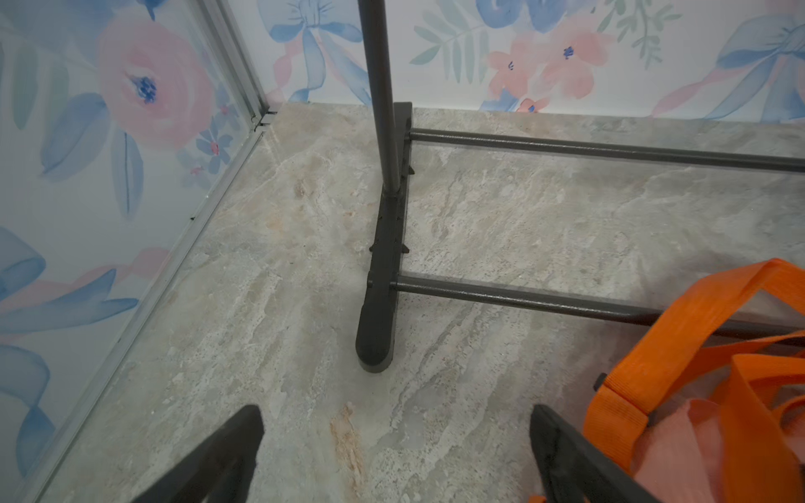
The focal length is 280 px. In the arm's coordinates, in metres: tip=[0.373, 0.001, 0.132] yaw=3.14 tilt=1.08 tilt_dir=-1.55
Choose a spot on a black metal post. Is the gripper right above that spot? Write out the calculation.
Black metal post: at (378, 74)
Spot straight below the gripper: (406, 442)
Gap right in the image: about -0.011 m
Gap up in the image: about 0.188 m
Image right, in the arm's axes = (cos(yaw), sin(yaw)) = (cos(3.14), sin(3.14)) = (-1.000, 0.002)
Image up, in the arm's axes = (-sin(yaw), cos(yaw)) = (-0.002, -1.000)
Move = gap right * image right + gap up * image up = -0.011 * (-1.000, 0.002) + 0.188 * (-0.002, -1.000) = (0.011, -0.188) m
Target = tip + move = (0.373, 0.001) + (0.011, -0.188) = (0.384, -0.187) m
Distance to move = sqrt(0.011^2 + (-0.188)^2) = 0.188 m
Lined up (within 0.02 m)? 0.188 >= 0.02, so no
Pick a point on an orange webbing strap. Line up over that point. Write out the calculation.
Orange webbing strap: at (635, 386)
Spot straight below the gripper: (406, 442)
Gap right in the image: about 0.141 m
Gap up in the image: about 0.023 m
Image right, in the arm's axes = (cos(yaw), sin(yaw)) = (cos(3.14), sin(3.14)) = (-1.000, 0.002)
Image up, in the arm's axes = (-sin(yaw), cos(yaw)) = (-0.002, -1.000)
Move = gap right * image right + gap up * image up = 0.141 * (-1.000, 0.002) + 0.023 * (-0.002, -1.000) = (-0.141, -0.023) m
Target = tip + move = (0.373, 0.001) + (-0.141, -0.023) = (0.232, -0.022) m
Distance to move = sqrt((-0.141)^2 + (-0.023)^2) = 0.143 m
Lined up to begin with (within 0.02 m)? 0.143 >= 0.02, so no
